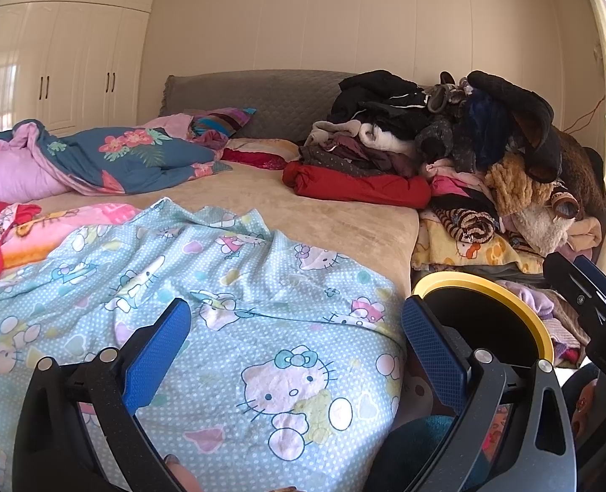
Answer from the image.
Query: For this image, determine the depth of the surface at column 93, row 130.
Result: About 71.1 centimeters.
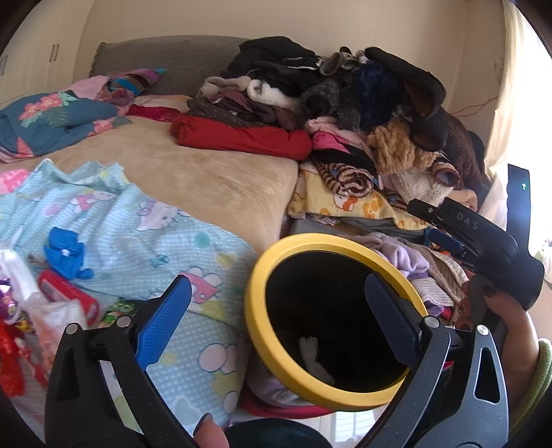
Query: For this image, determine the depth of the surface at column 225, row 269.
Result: About 26.4 centimeters.
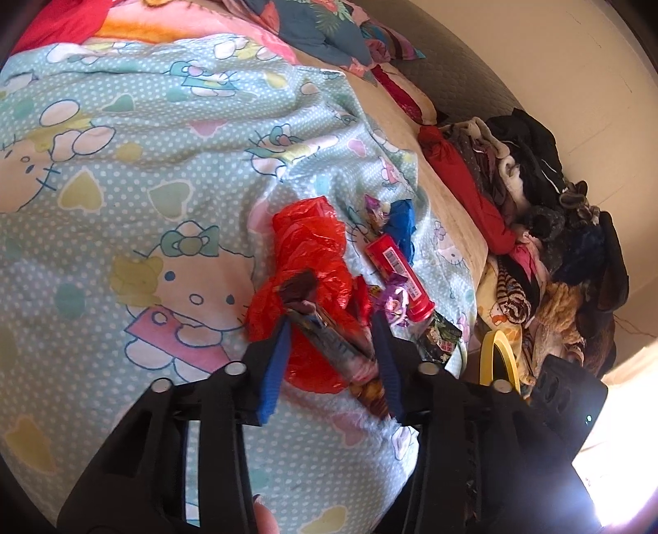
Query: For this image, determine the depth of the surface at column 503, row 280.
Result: About 80.0 centimeters.
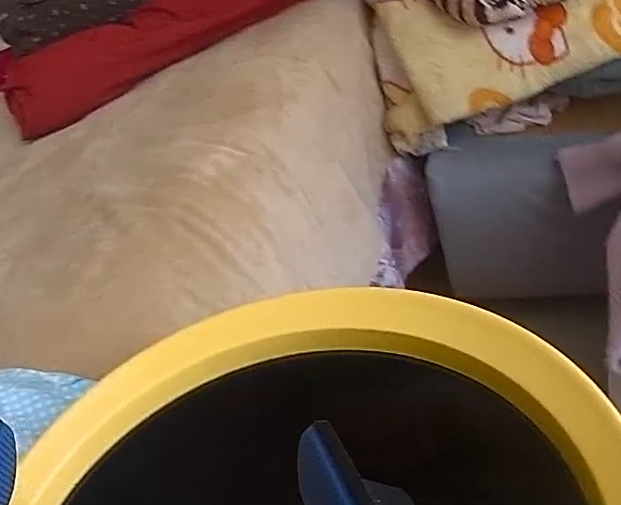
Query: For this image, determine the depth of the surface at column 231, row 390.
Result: About 25.8 centimeters.
